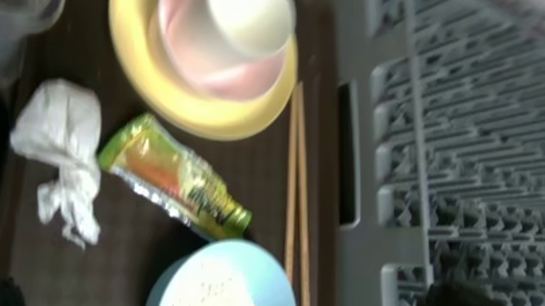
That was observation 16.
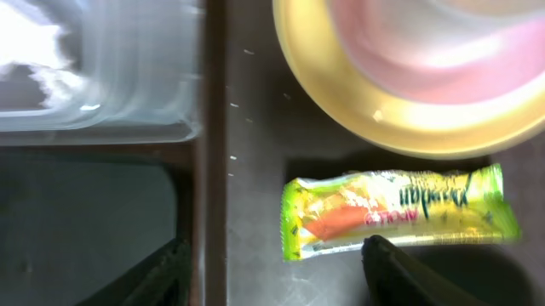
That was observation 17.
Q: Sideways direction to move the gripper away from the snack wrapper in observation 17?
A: left
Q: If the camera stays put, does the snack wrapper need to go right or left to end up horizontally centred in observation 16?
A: right
